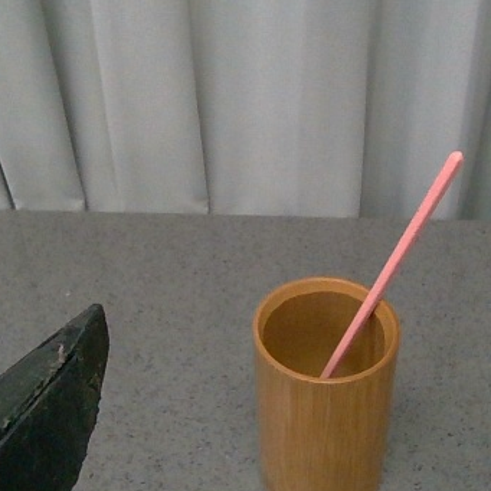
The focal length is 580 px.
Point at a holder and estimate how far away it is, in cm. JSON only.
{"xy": [326, 405], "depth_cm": 29.1}
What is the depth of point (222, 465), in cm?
38.1
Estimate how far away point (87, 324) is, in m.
0.091
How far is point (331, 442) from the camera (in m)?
0.305
